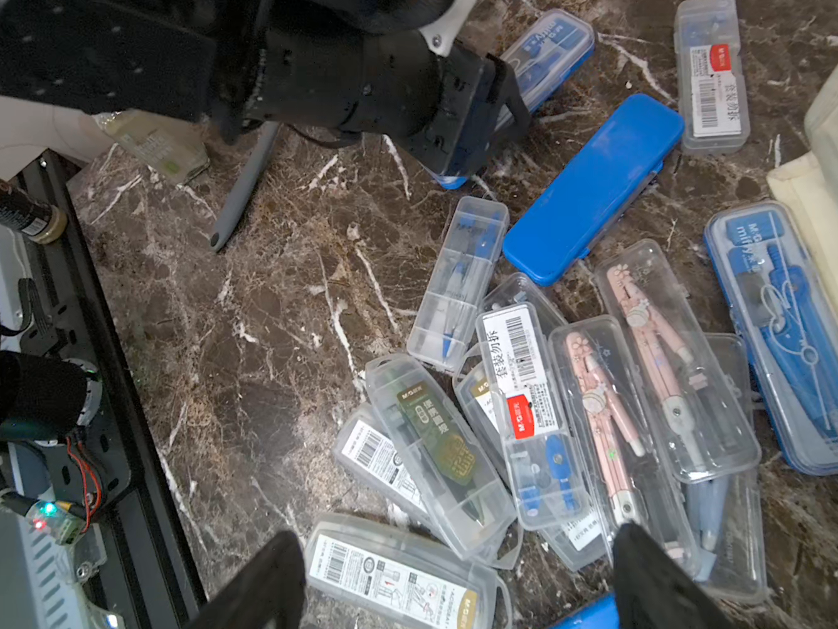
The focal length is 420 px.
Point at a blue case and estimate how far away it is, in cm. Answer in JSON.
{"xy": [597, 184], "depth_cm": 31.1}
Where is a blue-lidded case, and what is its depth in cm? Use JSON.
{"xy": [815, 388], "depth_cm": 24.3}
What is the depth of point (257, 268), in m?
0.378
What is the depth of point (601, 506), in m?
0.239
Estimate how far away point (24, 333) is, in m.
0.406
